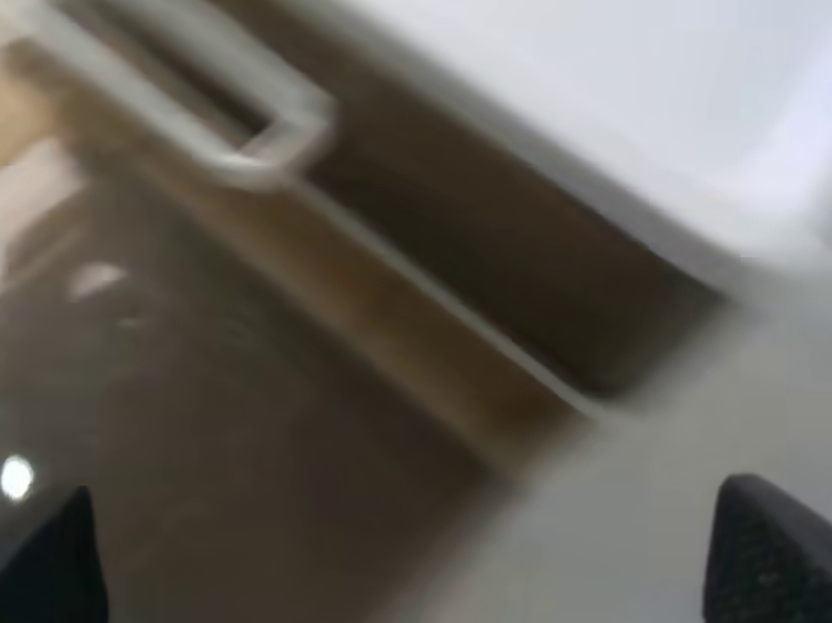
I need the distance from the fingertips to the handle located at [299, 136]. I need it in m. Just the number.
Answer: 0.416
